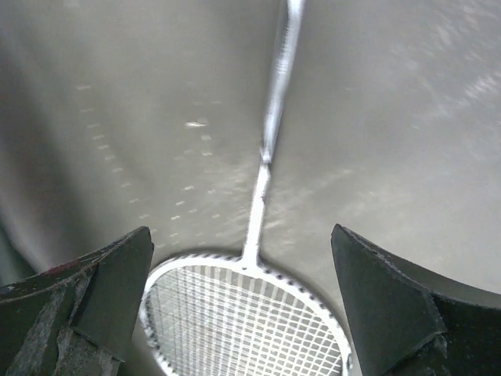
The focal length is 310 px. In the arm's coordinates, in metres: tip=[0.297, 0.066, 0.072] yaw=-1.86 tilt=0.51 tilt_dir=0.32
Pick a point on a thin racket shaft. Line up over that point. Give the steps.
Thin racket shaft: at (284, 64)
Where the gripper would land: (273, 180)
Gap right in the picture ≈ 0.004 m
Gap up in the picture ≈ 0.072 m
Picture right, in the arm's axes = (cos(yaw), sin(yaw)) = (cos(-1.86), sin(-1.86)) = (-0.285, -0.958)
Picture up, in the arm's axes = (-sin(yaw), cos(yaw)) = (0.958, -0.285)
Move = gap right × picture right + gap up × picture up = 0.004 × (-0.285, -0.958) + 0.072 × (0.958, -0.285) = (0.068, -0.024) m
New position = tip + move = (0.297, 0.066) + (0.068, -0.024) = (0.365, 0.042) m
Distance to move = √(0.068² + (-0.024)²) = 0.072 m
Lined up to begin with (within 0.02 m)? 0.072 ≥ 0.02, so no
